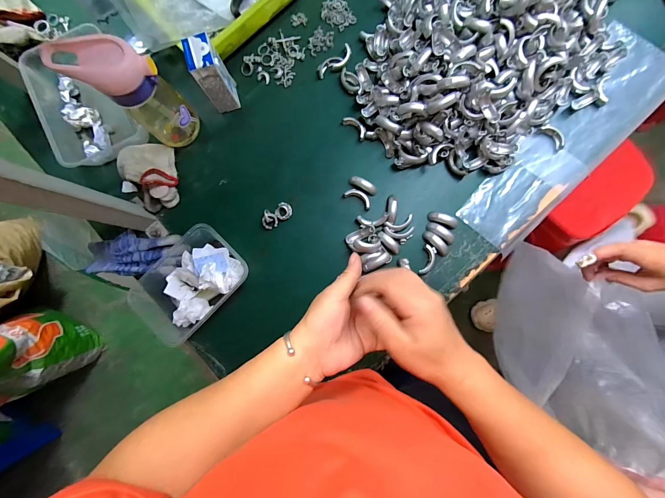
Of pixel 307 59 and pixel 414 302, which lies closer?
pixel 414 302

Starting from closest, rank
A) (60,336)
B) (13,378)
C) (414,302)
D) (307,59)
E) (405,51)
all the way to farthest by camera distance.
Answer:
(414,302)
(405,51)
(307,59)
(13,378)
(60,336)

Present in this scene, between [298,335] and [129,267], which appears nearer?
[298,335]

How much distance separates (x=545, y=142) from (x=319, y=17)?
0.447 m

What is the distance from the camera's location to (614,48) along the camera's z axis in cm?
50.6

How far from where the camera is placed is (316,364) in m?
0.287

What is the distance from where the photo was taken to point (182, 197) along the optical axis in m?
0.527

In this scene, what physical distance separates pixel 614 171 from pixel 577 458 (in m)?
0.749

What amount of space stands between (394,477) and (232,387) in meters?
0.150

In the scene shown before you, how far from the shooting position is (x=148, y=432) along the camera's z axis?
0.830 feet

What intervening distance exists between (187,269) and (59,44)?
30.6 cm

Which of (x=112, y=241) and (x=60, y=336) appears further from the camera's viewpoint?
(x=60, y=336)

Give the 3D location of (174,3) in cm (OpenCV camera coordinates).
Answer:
(-25.8, -40.0, 49.6)

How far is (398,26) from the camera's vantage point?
20.63 inches

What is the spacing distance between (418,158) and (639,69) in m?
0.405

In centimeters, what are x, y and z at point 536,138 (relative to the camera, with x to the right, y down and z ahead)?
(34.2, -18.6, 51.1)

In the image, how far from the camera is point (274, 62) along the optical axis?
0.539 m

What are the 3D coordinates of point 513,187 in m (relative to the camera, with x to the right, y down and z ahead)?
(0.299, -0.101, 0.504)

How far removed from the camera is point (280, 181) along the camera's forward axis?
1.746 feet

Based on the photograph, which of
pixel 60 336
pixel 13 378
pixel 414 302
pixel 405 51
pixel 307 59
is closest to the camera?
pixel 414 302

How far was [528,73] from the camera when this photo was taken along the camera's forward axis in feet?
1.516

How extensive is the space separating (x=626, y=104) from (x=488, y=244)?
1.101 feet

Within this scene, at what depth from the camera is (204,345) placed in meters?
0.508
